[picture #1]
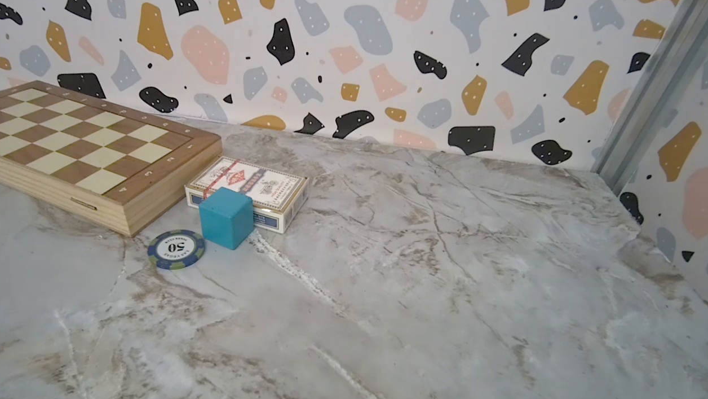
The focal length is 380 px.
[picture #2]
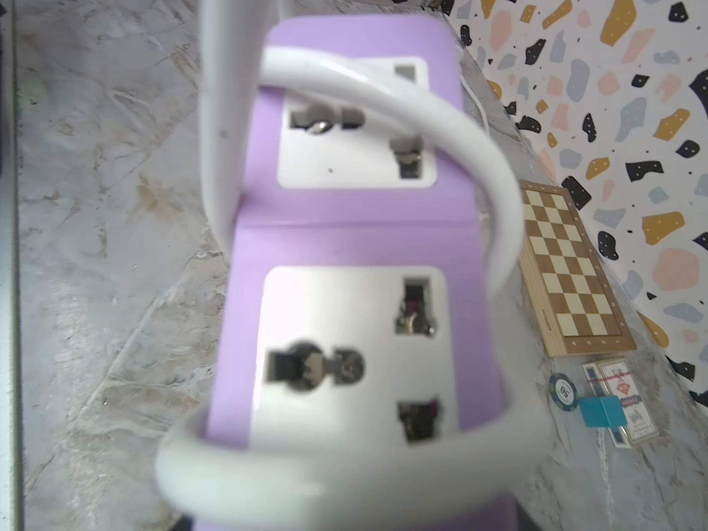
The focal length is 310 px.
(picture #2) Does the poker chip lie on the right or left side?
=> right
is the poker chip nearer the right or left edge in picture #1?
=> left
